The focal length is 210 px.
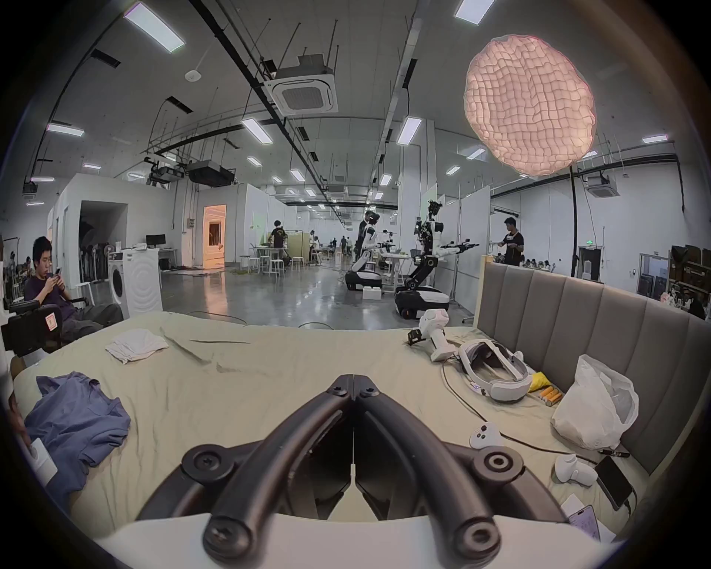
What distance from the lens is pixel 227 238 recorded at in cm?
611.9

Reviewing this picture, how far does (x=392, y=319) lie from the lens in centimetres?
252.7

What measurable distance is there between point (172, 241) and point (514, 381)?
8318 millimetres

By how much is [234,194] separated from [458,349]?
300.70 inches

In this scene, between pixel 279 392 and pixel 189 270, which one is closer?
pixel 279 392

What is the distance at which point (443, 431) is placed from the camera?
372 mm

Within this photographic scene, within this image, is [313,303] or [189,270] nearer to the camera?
[313,303]

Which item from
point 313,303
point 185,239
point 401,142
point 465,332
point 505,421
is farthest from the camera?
point 185,239

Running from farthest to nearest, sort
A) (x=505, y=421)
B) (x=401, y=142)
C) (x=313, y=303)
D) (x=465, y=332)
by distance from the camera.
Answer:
1. (x=401, y=142)
2. (x=313, y=303)
3. (x=465, y=332)
4. (x=505, y=421)

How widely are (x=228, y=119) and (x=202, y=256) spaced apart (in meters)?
4.504

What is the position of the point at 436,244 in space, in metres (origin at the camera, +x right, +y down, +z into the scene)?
(0.965, -0.484, 2.380)

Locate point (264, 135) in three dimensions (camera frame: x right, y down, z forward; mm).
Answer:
(-2009, -3295, 3583)

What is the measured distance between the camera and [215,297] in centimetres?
302.1

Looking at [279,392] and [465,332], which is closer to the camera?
[279,392]

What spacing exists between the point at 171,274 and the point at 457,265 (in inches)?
283.12

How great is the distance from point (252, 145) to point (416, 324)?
23.331 ft

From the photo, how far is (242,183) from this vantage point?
5.893m

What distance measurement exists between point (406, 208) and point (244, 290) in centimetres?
463.2

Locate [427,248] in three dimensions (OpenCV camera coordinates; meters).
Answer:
(0.910, -0.471, 2.554)

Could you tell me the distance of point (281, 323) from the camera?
2.216 m

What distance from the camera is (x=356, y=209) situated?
679.2 cm

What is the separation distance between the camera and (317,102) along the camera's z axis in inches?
97.37

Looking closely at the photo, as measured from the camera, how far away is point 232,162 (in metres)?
5.641
